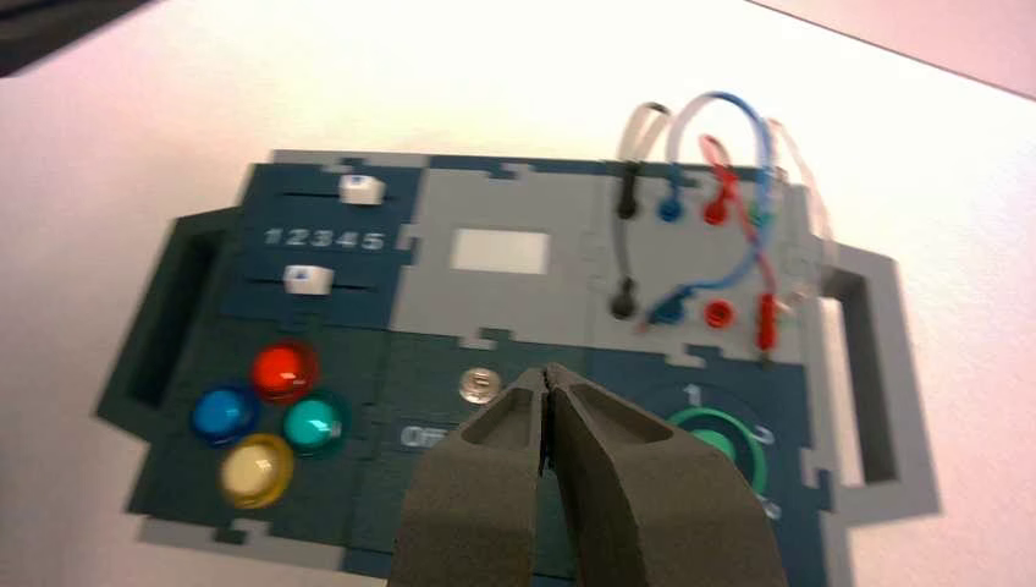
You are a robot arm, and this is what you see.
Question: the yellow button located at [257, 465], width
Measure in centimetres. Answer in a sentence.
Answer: In reality, the yellow button located at [257, 465] is 3.1 cm wide.

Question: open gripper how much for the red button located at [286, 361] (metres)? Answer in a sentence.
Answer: A gripper closing on the red button located at [286, 361] needs an opening of about 0.030 m.

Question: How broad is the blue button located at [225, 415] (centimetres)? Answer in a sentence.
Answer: The breadth of the blue button located at [225, 415] is about 2.9 cm.

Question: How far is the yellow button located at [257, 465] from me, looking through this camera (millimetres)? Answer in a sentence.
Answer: The yellow button located at [257, 465] has a depth from the camera of 236 mm.

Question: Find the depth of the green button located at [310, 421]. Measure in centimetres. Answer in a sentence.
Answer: In this image, the depth of the green button located at [310, 421] is roughly 24.0 cm.

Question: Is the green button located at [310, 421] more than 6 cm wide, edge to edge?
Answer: No.

